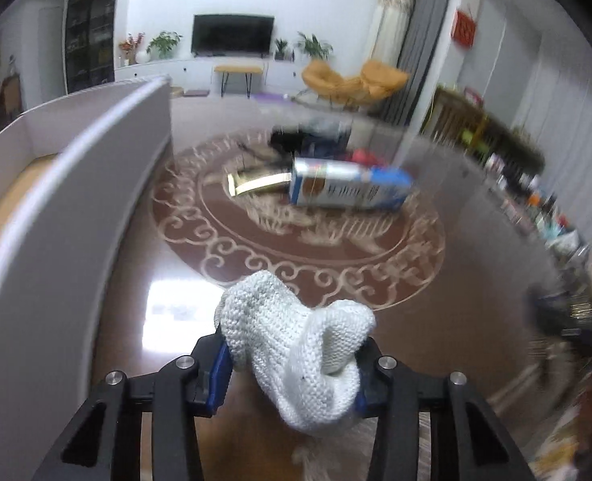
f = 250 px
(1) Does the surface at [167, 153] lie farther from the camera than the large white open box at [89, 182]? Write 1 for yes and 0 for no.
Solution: 1
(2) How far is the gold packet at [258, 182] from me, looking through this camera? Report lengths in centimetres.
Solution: 26.5 centimetres
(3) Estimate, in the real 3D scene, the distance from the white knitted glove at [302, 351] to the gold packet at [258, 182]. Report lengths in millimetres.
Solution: 219 millimetres
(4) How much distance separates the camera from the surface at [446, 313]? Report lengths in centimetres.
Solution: 19.7 centimetres
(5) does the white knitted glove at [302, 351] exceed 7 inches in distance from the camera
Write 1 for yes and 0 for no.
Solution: 0
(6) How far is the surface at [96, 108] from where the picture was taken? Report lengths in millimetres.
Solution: 237 millimetres
